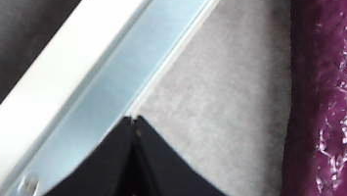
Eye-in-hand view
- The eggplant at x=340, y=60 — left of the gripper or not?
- No.
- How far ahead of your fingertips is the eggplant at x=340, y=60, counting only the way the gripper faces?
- That'd be 0.07 meters.
